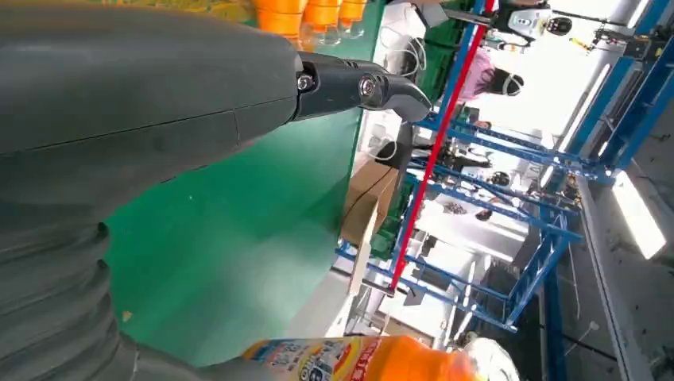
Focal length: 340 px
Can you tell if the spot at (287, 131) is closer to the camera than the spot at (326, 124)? Yep.
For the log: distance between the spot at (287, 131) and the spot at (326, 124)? About 16.2 centimeters.
